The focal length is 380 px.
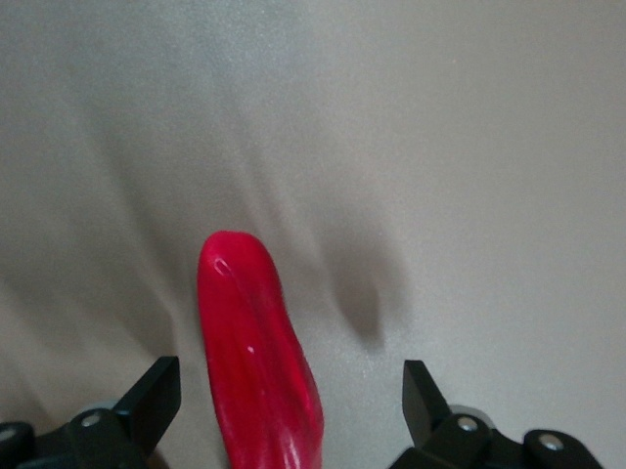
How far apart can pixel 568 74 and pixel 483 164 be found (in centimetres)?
5.1

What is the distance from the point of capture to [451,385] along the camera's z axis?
0.173 metres

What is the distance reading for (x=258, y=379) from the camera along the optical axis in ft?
0.427

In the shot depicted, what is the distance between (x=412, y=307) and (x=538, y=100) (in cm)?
10.3

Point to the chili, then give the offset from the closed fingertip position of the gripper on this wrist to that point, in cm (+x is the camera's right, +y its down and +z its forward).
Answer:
(256,353), offset (-1.0, -2.3, -3.3)

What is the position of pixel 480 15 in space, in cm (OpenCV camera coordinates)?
(6.6, -9.0, 15.1)

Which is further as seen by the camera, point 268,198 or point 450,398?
point 450,398

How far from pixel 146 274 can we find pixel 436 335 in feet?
0.417

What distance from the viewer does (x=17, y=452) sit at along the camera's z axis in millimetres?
94

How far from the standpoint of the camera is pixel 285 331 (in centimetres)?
13.8

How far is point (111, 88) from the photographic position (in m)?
0.141

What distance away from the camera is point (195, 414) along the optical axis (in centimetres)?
16.4

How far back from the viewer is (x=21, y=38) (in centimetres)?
13.6

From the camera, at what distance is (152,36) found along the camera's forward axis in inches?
5.50

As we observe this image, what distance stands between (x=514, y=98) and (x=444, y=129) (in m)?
0.033

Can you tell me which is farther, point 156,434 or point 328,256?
point 328,256

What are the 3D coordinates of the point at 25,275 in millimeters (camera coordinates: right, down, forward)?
(-114, 14, 148)

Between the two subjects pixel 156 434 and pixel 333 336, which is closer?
pixel 156 434
